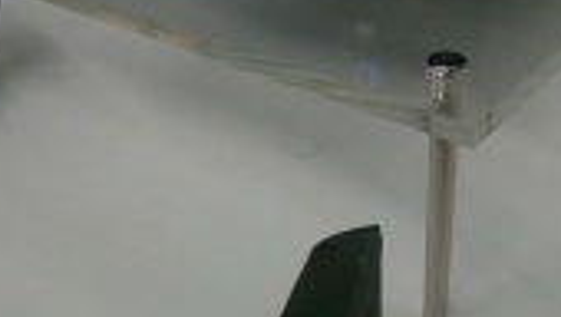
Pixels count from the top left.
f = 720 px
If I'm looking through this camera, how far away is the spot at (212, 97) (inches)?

The spot at (212, 97) sits about 10.5 inches away.

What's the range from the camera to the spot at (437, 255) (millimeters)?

That's 162 millimeters.

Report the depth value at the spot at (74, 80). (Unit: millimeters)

The camera is 296 millimeters from the spot at (74, 80).

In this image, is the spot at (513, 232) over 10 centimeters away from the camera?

yes

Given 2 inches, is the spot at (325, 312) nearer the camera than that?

no

